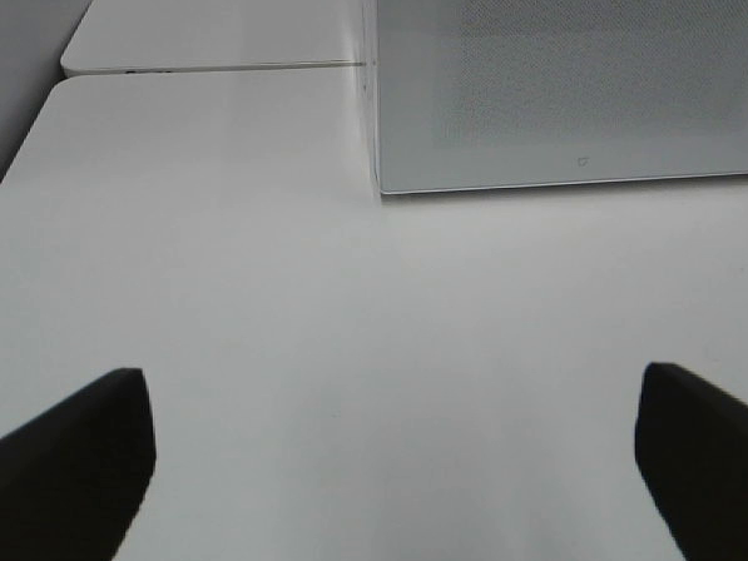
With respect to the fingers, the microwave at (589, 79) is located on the right.
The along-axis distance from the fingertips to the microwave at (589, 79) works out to 30.7 centimeters.
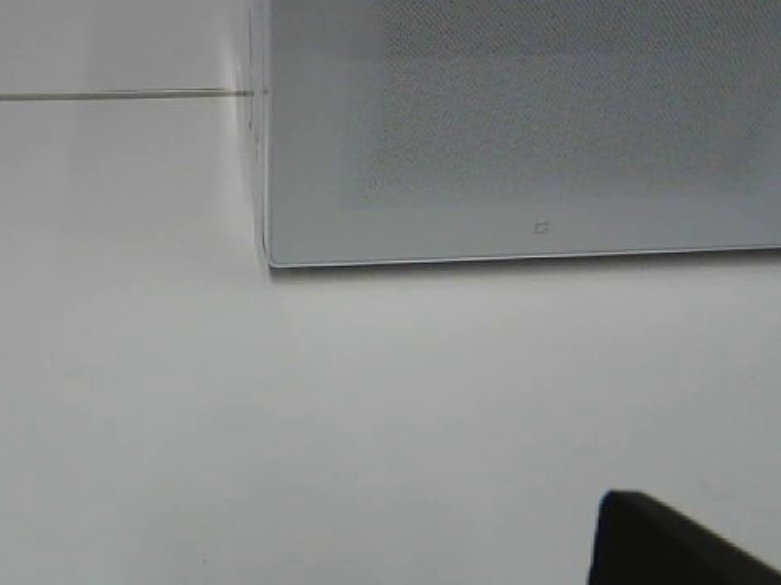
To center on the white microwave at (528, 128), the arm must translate right.
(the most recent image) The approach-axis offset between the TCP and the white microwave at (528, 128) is 35.1 centimeters.
